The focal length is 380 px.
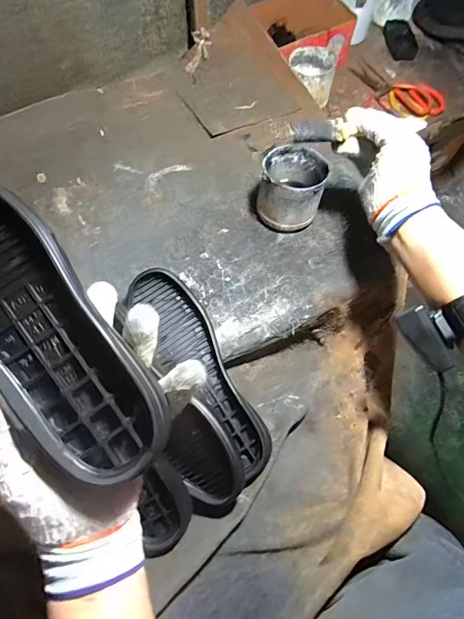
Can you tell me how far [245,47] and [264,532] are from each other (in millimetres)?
786

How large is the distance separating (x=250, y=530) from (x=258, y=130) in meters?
0.624

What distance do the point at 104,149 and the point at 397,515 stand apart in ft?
2.217

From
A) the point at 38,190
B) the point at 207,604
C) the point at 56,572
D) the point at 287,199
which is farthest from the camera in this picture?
the point at 38,190

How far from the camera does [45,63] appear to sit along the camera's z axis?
2.170 feet

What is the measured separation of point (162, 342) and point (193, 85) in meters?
0.535

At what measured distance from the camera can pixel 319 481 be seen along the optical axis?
0.460 m

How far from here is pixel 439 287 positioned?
1.261 ft

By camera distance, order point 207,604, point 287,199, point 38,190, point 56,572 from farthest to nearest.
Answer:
1. point 38,190
2. point 287,199
3. point 207,604
4. point 56,572

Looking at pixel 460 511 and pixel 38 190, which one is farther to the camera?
pixel 460 511

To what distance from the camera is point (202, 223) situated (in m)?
0.584

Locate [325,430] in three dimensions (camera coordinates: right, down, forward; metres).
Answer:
(0.127, 0.165, 0.521)

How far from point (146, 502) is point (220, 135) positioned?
575 millimetres

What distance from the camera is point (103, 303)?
28.8cm

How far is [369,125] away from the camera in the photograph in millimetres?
433

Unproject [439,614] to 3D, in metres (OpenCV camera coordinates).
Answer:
(0.129, 0.189, 0.237)

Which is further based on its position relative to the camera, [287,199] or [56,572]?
[287,199]

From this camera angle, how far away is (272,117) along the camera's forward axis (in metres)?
0.696

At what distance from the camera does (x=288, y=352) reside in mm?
584

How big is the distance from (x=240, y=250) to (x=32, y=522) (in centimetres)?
41.3

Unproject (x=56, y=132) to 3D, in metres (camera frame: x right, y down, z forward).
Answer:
(-0.304, -0.306, 0.662)

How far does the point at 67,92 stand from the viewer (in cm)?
70.7

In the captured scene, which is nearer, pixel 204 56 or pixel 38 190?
pixel 38 190
